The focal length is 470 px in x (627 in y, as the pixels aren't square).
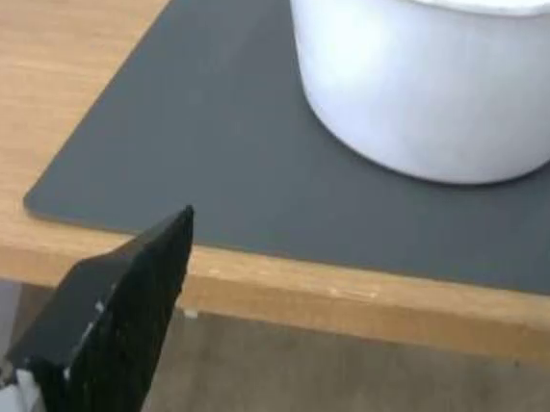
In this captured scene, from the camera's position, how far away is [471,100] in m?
0.223

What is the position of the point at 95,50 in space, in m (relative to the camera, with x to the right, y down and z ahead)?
(-0.133, -0.087, 0.375)

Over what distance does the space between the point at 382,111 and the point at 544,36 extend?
0.081 metres

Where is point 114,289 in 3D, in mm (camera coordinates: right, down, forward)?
(-31, 12, 94)

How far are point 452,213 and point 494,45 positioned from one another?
0.241ft

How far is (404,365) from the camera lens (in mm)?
1124

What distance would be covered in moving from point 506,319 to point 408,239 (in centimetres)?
5.7

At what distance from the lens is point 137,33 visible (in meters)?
0.392

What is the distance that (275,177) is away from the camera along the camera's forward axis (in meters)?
0.274

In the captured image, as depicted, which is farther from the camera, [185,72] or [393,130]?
[185,72]

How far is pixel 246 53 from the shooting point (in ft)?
1.208

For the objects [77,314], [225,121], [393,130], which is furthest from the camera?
[225,121]

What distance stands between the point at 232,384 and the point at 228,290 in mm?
935

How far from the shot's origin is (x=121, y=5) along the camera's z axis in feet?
1.397

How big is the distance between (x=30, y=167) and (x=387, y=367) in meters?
0.990

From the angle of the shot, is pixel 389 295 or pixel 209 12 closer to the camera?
pixel 389 295

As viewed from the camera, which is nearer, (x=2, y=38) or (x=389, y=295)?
(x=389, y=295)

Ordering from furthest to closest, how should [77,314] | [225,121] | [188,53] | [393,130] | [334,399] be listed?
[334,399]
[188,53]
[225,121]
[393,130]
[77,314]

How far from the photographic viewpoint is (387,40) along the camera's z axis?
221 millimetres

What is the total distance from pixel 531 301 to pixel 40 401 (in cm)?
20.8

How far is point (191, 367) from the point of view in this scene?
1.158 m

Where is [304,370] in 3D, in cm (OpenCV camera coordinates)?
(7.5, 30.2, 113.4)

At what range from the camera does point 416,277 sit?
22.4 centimetres
